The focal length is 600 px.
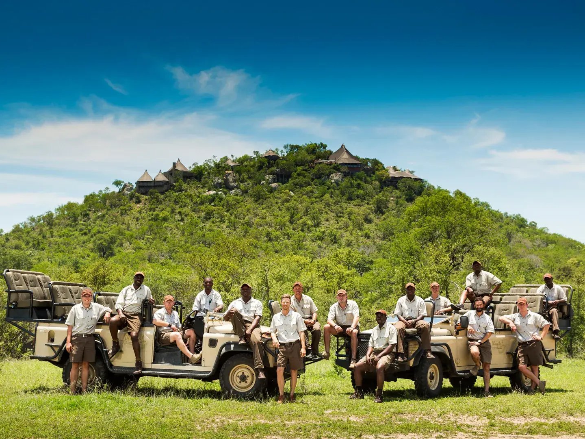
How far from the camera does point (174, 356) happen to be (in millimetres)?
11632

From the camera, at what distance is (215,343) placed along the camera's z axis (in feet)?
37.4

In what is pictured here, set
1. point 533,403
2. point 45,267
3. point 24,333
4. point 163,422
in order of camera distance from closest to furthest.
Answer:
point 163,422 → point 533,403 → point 24,333 → point 45,267

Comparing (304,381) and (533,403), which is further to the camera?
(304,381)

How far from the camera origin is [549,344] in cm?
1346

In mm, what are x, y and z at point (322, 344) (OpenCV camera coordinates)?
(1386, 5786, 27866)

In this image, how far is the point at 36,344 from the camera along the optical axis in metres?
12.0

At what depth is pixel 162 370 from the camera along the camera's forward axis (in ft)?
37.7

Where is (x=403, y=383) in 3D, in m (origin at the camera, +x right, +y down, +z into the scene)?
(2.79, 4.12, 15.15)

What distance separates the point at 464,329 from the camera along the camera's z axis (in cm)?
1261

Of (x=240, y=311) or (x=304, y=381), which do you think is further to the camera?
(x=304, y=381)

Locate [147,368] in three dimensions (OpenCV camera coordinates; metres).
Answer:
(-2.81, 2.88, 11.58)

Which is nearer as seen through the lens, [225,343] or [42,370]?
[225,343]

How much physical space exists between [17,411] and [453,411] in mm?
7149

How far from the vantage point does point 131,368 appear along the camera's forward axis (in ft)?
38.3

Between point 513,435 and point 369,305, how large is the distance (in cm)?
3283

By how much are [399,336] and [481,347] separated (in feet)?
6.75

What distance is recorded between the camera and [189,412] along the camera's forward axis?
31.9 feet

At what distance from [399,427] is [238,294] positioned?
37.1m

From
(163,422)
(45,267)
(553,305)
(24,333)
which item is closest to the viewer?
(163,422)

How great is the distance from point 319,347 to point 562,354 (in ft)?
51.7

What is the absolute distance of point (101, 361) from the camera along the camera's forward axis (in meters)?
11.9

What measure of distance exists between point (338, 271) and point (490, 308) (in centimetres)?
4338
